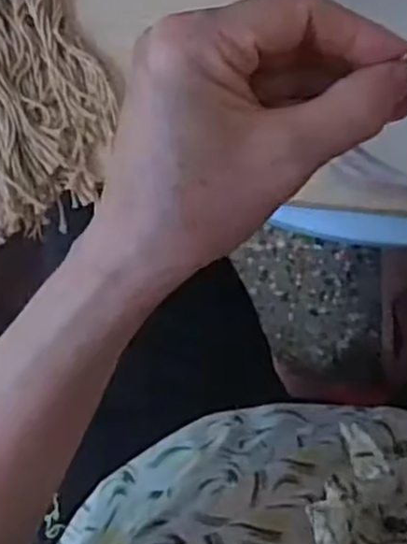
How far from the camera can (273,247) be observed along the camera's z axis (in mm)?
1108

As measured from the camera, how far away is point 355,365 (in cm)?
109.7

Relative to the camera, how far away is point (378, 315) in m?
1.11

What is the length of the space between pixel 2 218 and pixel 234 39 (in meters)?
0.24

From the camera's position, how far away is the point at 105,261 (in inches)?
10.06

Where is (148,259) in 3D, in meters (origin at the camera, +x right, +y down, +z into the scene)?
(-0.019, -0.005, 0.252)

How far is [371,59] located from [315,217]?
7.47 inches

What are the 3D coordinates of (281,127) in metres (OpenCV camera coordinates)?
(0.026, -0.049, 0.250)

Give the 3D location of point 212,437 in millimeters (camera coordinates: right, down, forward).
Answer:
(5, 106, 485)

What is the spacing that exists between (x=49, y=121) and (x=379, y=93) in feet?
0.78

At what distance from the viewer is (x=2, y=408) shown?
0.28 meters

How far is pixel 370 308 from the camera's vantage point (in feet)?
3.62

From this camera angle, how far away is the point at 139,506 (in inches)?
18.89

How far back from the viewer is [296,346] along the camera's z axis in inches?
43.51

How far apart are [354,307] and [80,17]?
2.457ft

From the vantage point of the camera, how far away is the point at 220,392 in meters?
0.71
